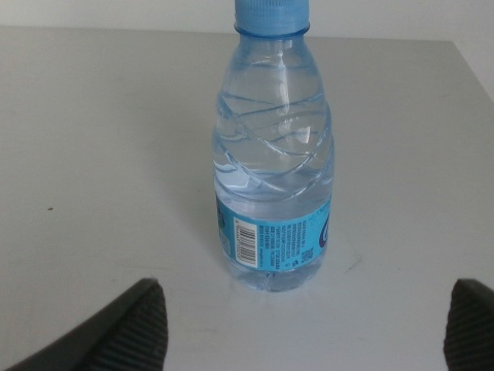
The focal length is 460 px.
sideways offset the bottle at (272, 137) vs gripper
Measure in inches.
left 0.5 in
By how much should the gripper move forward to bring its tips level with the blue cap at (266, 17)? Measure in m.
about 0.102 m
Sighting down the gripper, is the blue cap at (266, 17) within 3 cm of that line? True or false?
false
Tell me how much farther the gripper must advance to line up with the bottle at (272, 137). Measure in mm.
about 110 mm
